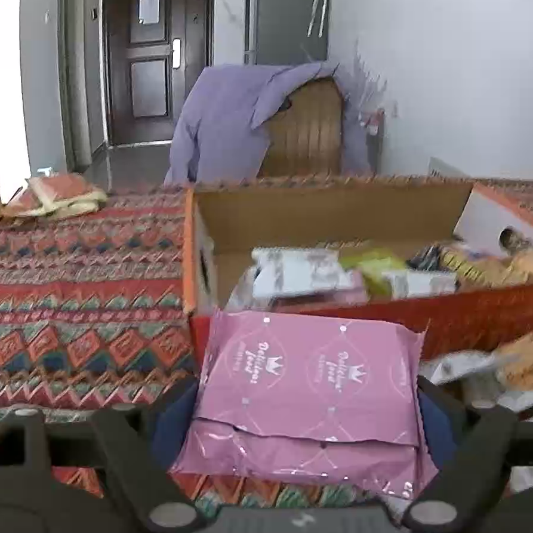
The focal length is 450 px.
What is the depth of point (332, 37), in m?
2.707
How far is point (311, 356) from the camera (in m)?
0.147
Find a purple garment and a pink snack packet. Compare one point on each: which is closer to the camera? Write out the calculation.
Purple garment: pixel (221, 140), depth: about 117.7 cm
Pink snack packet: pixel (301, 399), depth: about 13.5 cm
Compare the depths: 13.5 < 117.7
Answer: pink snack packet
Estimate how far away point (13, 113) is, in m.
2.122
